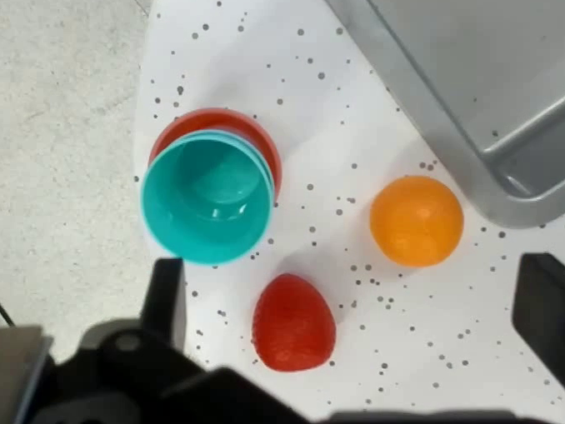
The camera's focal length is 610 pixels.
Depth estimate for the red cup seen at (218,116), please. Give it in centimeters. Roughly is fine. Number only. 27
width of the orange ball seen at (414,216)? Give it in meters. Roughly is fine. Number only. 0.04
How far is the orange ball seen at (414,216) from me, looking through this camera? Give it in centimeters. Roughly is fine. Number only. 27
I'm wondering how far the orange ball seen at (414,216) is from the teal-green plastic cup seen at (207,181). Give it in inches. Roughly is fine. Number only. 4
